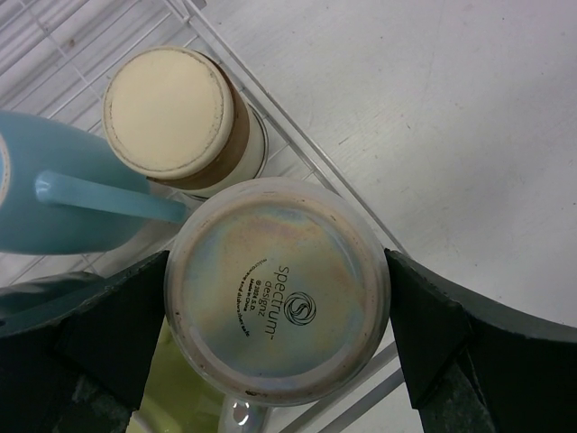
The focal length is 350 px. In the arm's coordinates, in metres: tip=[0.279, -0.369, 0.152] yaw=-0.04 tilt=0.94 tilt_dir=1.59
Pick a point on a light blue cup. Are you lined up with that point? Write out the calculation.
Light blue cup: at (70, 200)
Where the gripper would land if lowered vertically: (274, 277)
Error right in the picture ≈ -0.100 m
Error up in the picture ≈ 0.034 m
Picture right, in the arm's axes = (cos(yaw), sin(yaw)) = (cos(-0.04), sin(-0.04)) = (0.999, -0.040)
Picture up, in the arm's axes = (-sin(yaw), cos(yaw)) = (0.040, 0.999)
Move = error right * picture right + error up * picture up = -0.100 * (0.999, -0.040) + 0.034 * (0.040, 0.999) = (-0.099, 0.038) m
Target = tip + move = (0.279, -0.369) + (-0.099, 0.038) = (0.180, -0.331) m
Length of the move = sqrt((-0.099)^2 + 0.038^2) = 0.106 m
Lined up (within 0.02 m)? 0.106 >= 0.02, so no
